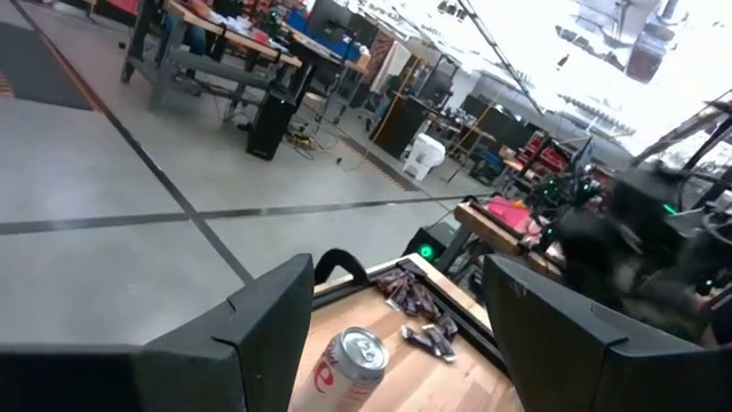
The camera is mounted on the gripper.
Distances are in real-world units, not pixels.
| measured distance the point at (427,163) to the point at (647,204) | 539.6 centimetres |
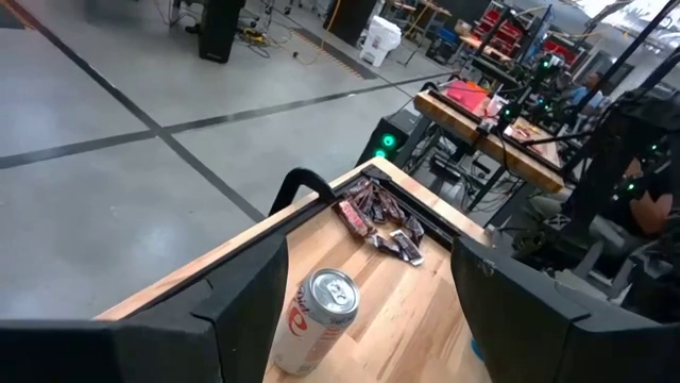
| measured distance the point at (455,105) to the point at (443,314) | 141.2 centimetres |
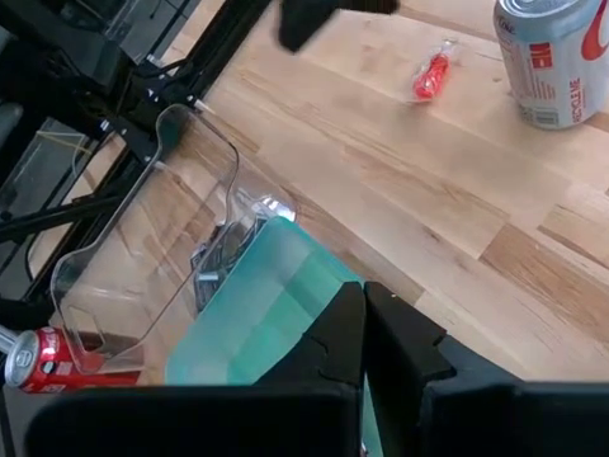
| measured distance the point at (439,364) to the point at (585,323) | 26.9 centimetres |
